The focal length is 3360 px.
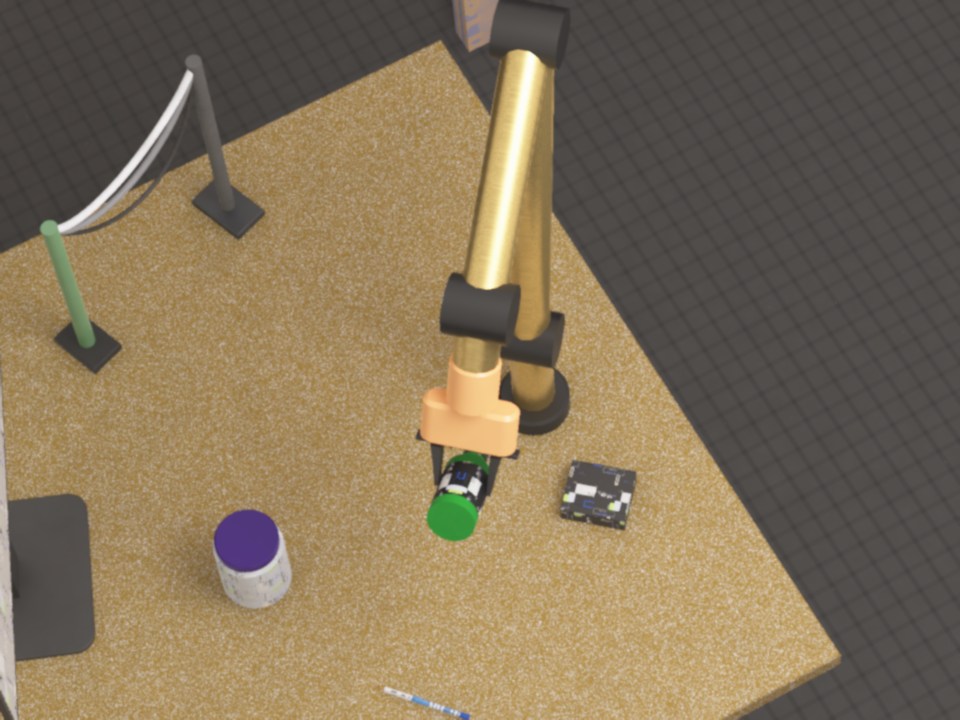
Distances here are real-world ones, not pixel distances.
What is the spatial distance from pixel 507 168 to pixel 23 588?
0.94 metres

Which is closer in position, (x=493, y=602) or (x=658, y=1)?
(x=493, y=602)

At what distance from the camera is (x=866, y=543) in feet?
16.89

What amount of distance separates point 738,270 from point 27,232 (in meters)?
1.16

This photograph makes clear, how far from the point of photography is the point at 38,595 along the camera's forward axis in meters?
4.21

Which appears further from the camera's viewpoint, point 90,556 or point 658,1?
point 658,1

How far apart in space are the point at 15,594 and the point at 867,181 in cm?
183.0

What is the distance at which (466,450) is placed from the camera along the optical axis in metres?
3.91

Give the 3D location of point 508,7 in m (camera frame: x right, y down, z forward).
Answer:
(0.031, -0.387, 3.690)

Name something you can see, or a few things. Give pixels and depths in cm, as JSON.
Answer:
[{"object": "jar", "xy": [251, 558], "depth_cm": 409.5}, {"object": "pencil", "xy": [426, 703], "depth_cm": 411.6}]

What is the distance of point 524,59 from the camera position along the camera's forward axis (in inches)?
145.20

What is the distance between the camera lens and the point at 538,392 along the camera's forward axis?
166.08 inches

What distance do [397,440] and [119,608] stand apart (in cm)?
41.3

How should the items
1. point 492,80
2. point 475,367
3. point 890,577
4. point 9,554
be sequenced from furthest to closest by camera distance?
point 492,80
point 890,577
point 9,554
point 475,367

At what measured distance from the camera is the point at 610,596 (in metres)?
4.18

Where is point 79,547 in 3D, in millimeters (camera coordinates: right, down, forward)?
(-505, 236, 4236)

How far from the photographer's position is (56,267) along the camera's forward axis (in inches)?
164.41

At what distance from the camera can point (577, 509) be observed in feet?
13.79
